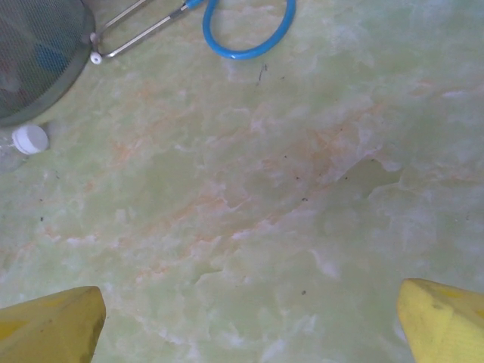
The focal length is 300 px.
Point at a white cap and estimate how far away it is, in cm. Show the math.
Pixel: (31, 140)
Opposite edges: (25, 125), (34, 153)
Apparent size = sqrt((34 - 25)**2 + (153 - 125)**2) = 29 px
Physical size ~ 3.1 cm
Depth = focal length * physical size / apparent size = 300 * 3.1 / 29 = 32.1 cm
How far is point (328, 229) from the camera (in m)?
0.23
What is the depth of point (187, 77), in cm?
31.7
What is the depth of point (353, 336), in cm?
20.2
